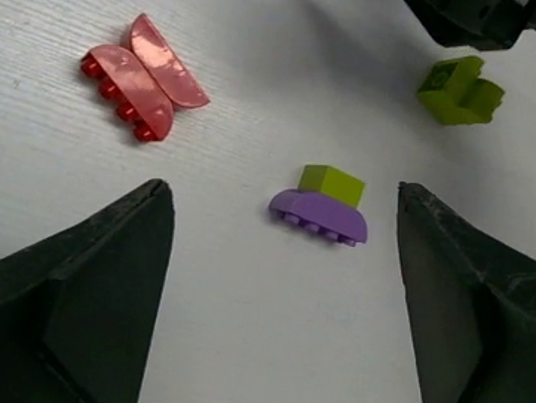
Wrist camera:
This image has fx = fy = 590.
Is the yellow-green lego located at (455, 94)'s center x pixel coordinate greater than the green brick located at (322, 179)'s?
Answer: yes
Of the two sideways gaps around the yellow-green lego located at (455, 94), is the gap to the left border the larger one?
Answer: yes
